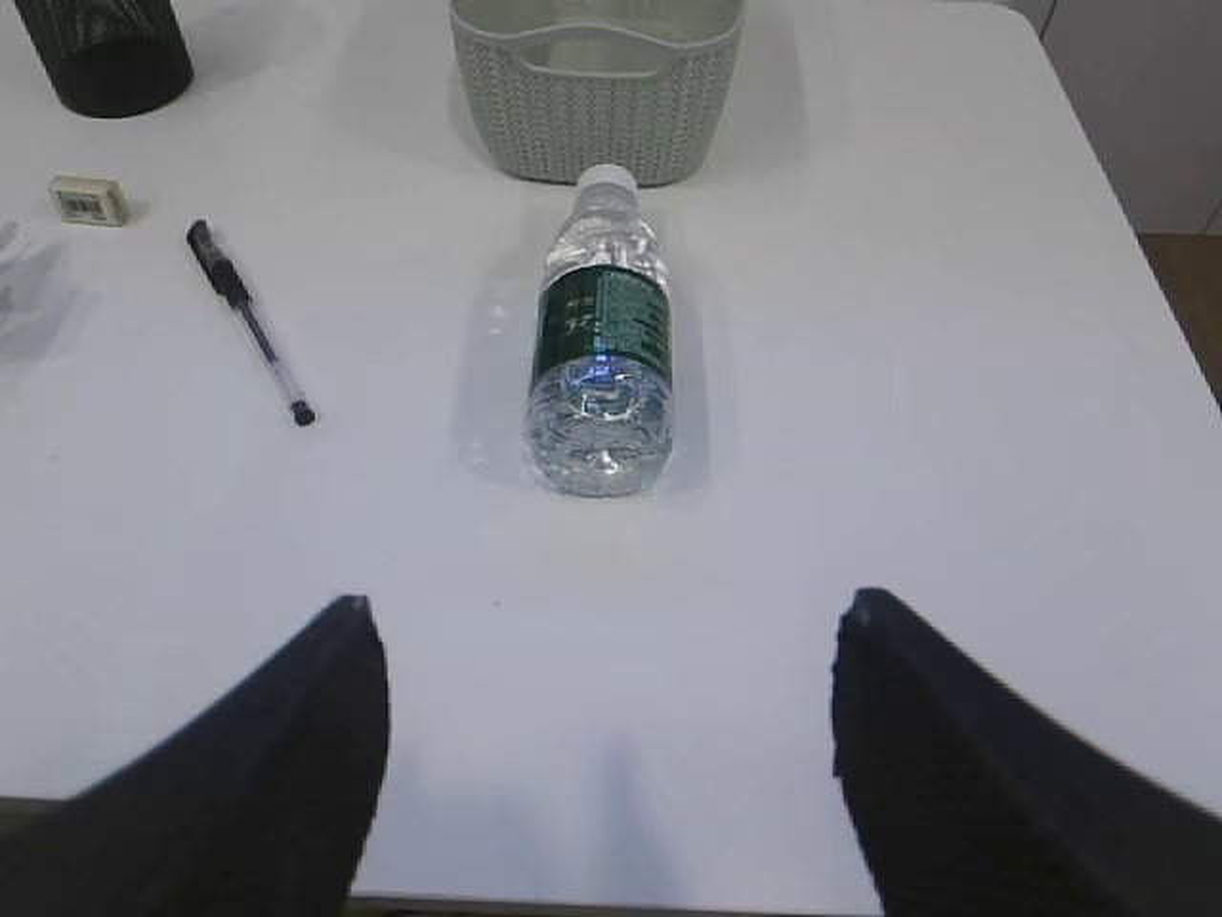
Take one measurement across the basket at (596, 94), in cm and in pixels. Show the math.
True span ~ 13.8 cm
Edge pixels: (464, 93), (728, 93)
Apparent span = 728 - 464 = 264 px
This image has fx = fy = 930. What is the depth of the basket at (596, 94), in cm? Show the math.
Depth = focal length * true span / apparent span = 930 * 13.8 / 264 = 48.6 cm
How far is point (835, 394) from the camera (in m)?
0.440
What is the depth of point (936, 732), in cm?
8.8
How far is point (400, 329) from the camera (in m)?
0.460
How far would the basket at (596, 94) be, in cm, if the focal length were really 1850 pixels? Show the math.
Depth = focal length * true span / apparent span = 1850 * 13.8 / 264 = 96.7 cm
